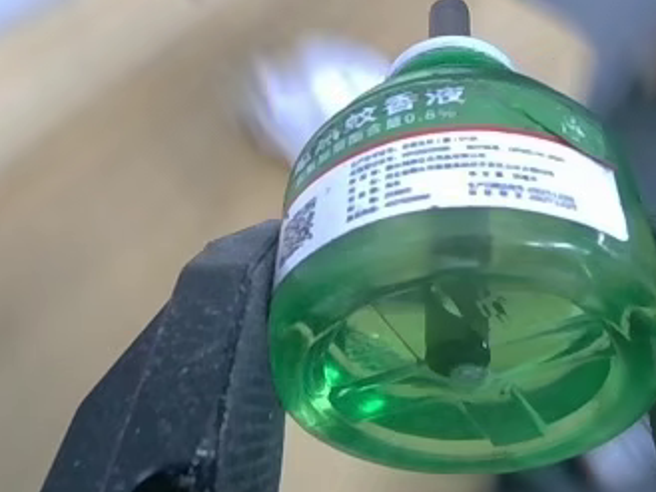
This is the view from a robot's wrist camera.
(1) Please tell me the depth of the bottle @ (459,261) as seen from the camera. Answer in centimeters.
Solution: 6.8 centimeters.
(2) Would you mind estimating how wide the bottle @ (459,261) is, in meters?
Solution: Around 0.046 meters across.
